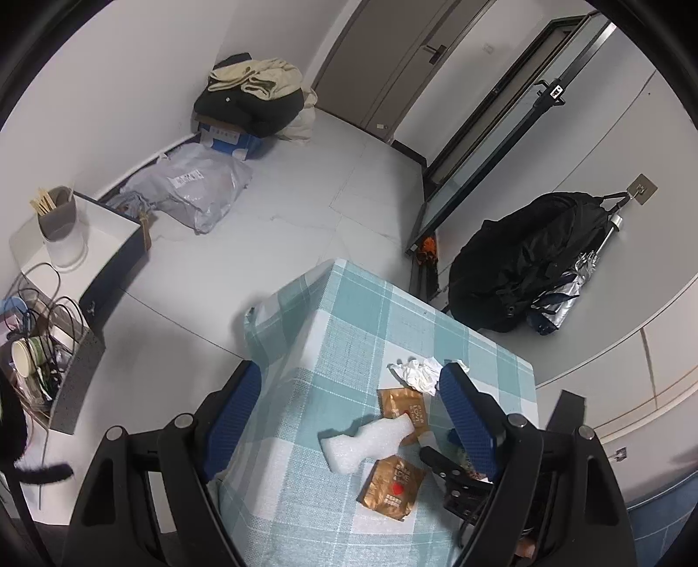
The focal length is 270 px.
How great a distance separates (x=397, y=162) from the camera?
1.819 meters

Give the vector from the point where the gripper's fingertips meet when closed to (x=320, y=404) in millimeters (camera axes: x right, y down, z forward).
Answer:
(-24, 59, 90)

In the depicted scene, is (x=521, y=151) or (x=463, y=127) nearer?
(x=521, y=151)

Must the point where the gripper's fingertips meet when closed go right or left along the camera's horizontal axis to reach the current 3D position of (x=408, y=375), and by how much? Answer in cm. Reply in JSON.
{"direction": "right", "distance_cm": 6.2}

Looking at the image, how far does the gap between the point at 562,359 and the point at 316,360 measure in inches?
19.78

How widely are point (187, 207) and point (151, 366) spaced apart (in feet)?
1.462

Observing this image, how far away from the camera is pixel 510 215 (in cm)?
59.7

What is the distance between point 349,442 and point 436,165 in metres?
2.090

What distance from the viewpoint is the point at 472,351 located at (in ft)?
1.165

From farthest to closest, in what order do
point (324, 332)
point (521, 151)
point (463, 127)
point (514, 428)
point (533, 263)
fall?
point (463, 127) → point (521, 151) → point (533, 263) → point (324, 332) → point (514, 428)

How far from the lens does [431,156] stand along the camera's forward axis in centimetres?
201.7

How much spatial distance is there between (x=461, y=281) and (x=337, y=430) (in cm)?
52.1

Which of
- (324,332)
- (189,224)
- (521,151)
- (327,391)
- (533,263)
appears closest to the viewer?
(327,391)

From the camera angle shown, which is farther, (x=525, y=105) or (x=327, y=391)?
(x=525, y=105)

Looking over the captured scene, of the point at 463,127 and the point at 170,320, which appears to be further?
the point at 463,127

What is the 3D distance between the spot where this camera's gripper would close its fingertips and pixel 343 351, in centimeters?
13.1

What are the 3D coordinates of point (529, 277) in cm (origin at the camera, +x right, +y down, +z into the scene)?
(37.8, -4.0, 46.5)

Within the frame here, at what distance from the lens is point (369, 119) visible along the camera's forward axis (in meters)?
1.900

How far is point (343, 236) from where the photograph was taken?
1024 millimetres

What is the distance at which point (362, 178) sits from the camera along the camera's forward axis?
1391 millimetres

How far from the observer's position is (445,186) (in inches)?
49.36

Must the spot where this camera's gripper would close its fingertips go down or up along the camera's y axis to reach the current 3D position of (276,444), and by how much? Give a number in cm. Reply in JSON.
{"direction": "down", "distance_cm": 8.2}

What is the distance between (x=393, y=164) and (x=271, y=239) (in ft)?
4.400

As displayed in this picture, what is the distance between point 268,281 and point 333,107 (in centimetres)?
191.7

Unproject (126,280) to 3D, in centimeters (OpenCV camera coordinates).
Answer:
(-58.5, -4.4, 52.9)

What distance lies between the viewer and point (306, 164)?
1.210 metres

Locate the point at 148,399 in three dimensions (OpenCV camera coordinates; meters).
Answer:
(-0.436, 0.224, 0.435)
